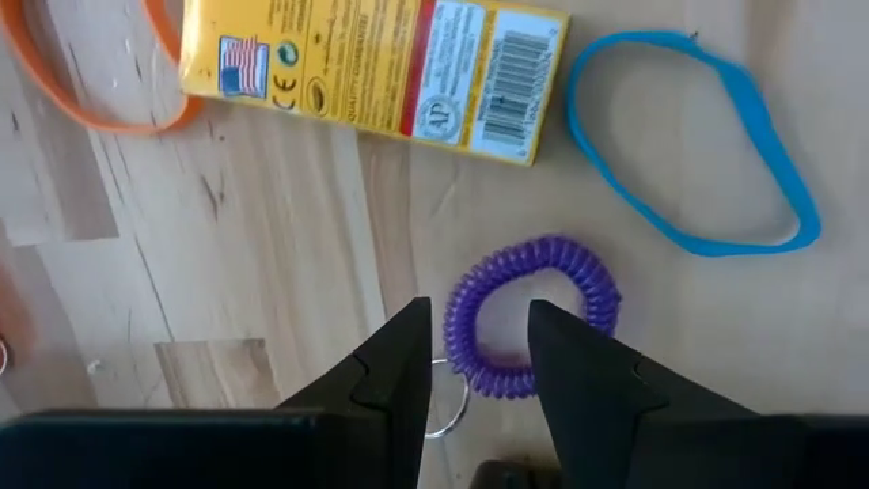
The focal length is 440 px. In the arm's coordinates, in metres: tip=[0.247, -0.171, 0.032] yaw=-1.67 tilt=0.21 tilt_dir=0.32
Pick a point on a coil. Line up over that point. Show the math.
Coil: at (470, 340)
Going straight down, the gripper lands at: (477, 302)
Error right in the image: about -0.003 m
Error up in the image: about -0.012 m
Image right, in the arm's axes = (cos(yaw), sin(yaw)) = (cos(-1.67), sin(-1.67)) = (-0.099, -0.995)
Image up, in the arm's axes = (-sin(yaw), cos(yaw)) = (0.995, -0.099)
Move = error right * image right + error up * image up = -0.003 * (-0.099, -0.995) + (-0.012) * (0.995, -0.099) = (-0.012, 0.004) m
Target = tip + move = (0.247, -0.171) + (-0.012, 0.004) = (0.235, -0.167) m
Length of the move = sqrt((-0.012)^2 + 0.004^2) = 0.013 m
Lined up already (within 0.02 m)? 0.013 < 0.02, so yes
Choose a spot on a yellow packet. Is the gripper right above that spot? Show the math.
Yellow packet: at (382, 61)
Going straight down, the gripper lands at: (477, 302)
Error right in the image: about -0.025 m
Error up in the image: about 0.065 m
Image right, in the arm's axes = (cos(yaw), sin(yaw)) = (cos(-1.67), sin(-1.67)) = (-0.099, -0.995)
Image up, in the arm's axes = (-sin(yaw), cos(yaw)) = (0.995, -0.099)
Move = error right * image right + error up * image up = -0.025 * (-0.099, -0.995) + 0.065 * (0.995, -0.099) = (0.067, 0.018) m
Target = tip + move = (0.247, -0.171) + (0.067, 0.018) = (0.314, -0.153) m
Length of the move = sqrt(0.067^2 + 0.018^2) = 0.069 m
Lined up (within 0.02 m)? 0.069 >= 0.02, so no
